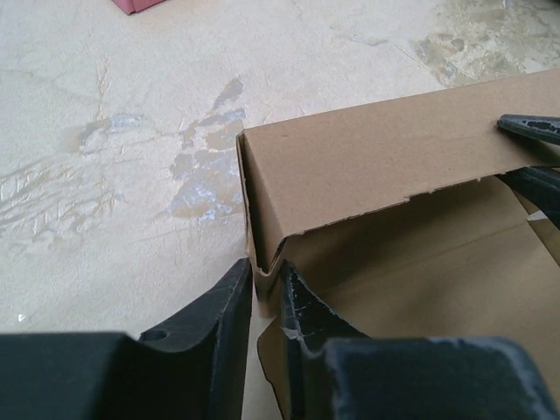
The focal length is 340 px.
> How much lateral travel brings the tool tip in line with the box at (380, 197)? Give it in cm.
The left/right gap between the gripper fingers and the box at (380, 197) measures 3.8 centimeters right.
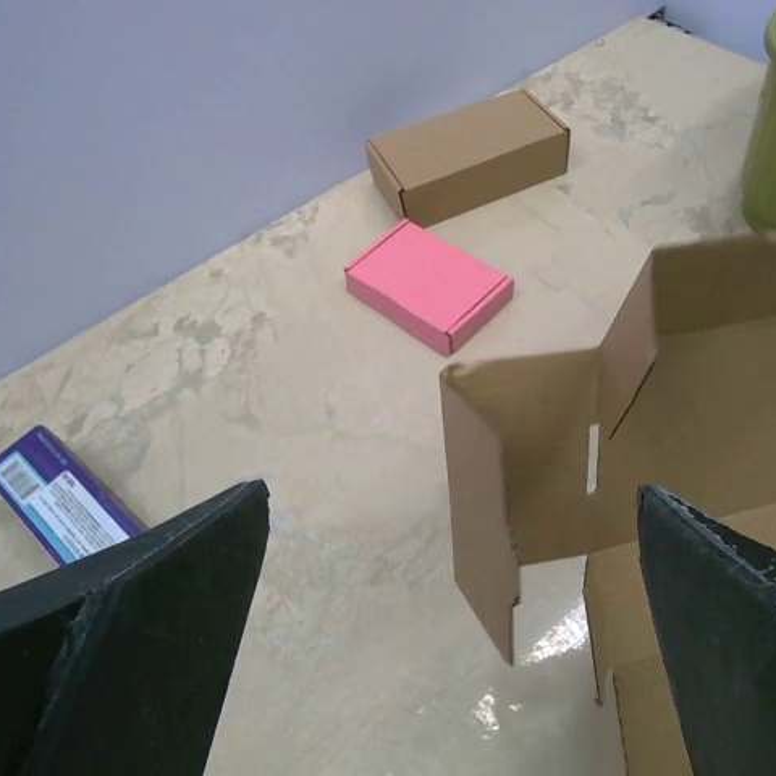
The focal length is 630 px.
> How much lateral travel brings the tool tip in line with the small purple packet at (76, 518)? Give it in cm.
The left/right gap between the gripper fingers and the small purple packet at (76, 518) measures 26.0 centimeters left.
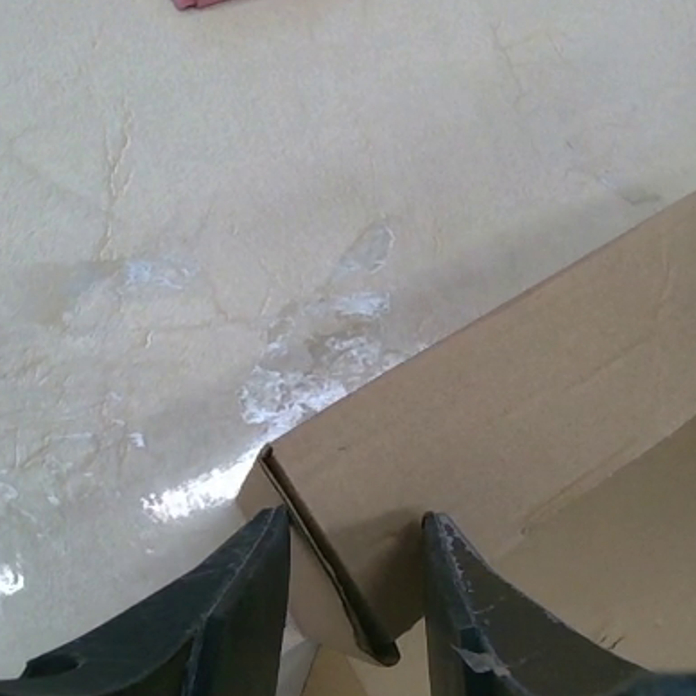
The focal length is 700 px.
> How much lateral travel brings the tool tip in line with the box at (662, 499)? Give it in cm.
The left/right gap between the gripper fingers and the box at (662, 499) measures 11.3 centimeters right.
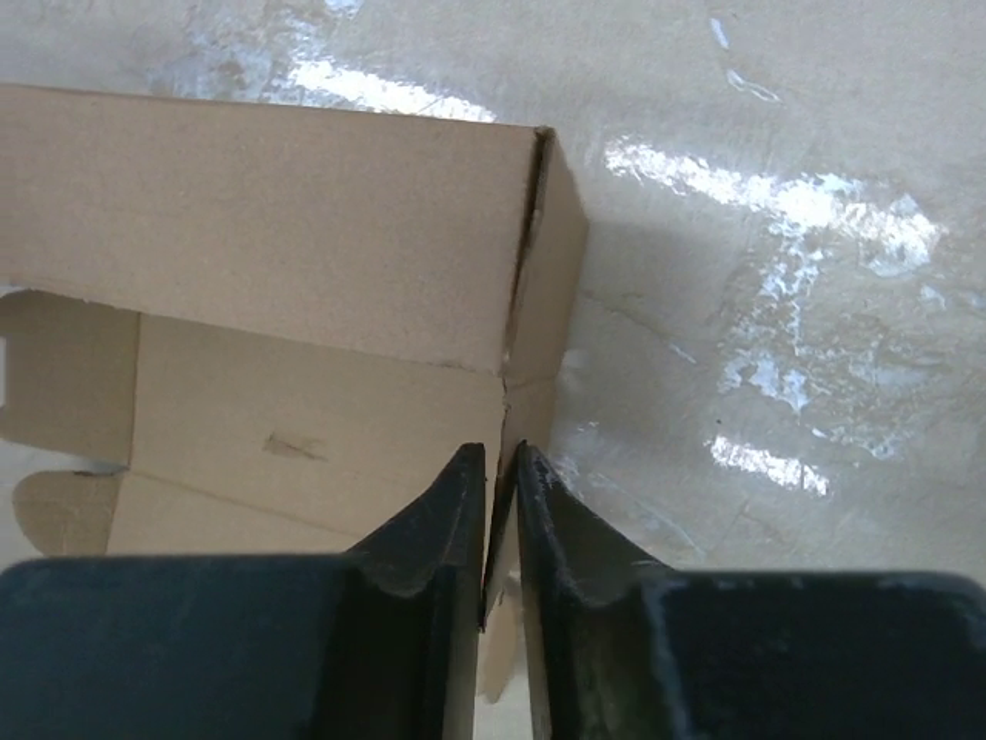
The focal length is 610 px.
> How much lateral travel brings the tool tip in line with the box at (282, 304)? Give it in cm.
The left/right gap between the gripper fingers and the box at (282, 304) measures 4.7 centimeters left.
